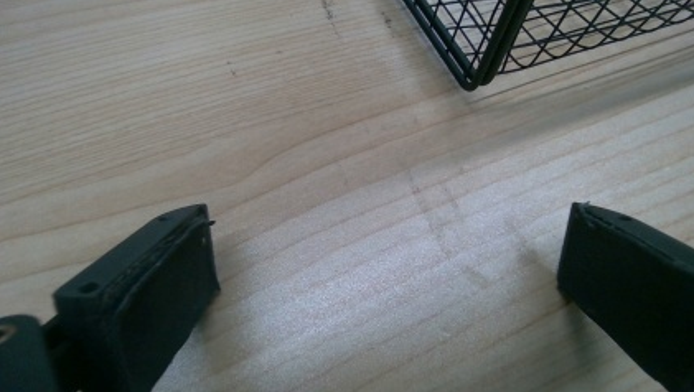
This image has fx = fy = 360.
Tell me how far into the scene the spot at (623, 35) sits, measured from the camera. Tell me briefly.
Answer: Depth: 13.5 centimeters.
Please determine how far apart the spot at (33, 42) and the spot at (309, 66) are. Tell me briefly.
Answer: approx 10.7 centimeters
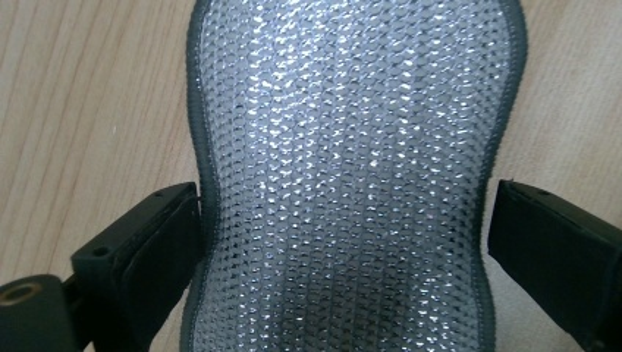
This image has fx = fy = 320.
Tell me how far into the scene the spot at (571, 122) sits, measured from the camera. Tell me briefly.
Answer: Depth: 10.0 centimeters.
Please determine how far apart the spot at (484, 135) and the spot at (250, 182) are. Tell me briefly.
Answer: approx 6.0 centimeters
